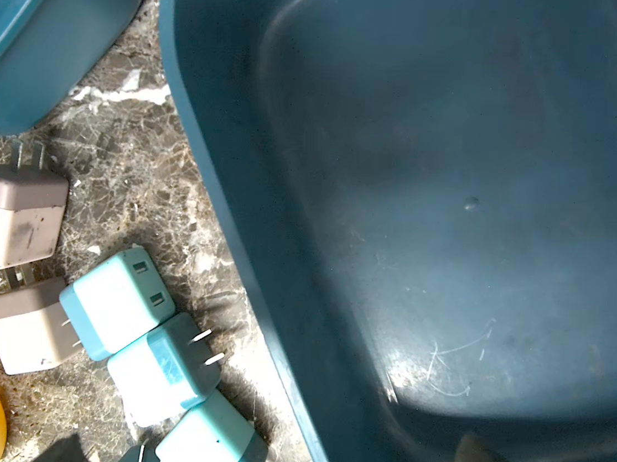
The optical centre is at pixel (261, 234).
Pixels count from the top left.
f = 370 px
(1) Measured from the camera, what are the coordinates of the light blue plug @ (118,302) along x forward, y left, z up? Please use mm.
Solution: (188, 72, -29)
